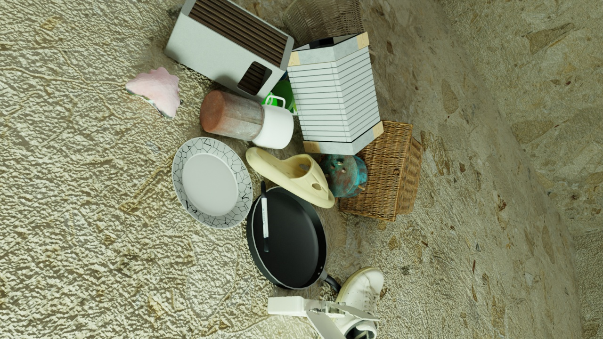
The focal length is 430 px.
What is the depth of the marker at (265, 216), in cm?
88.1
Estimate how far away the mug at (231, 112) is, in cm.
90.9
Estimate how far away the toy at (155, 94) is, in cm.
81.0
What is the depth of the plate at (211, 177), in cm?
84.8
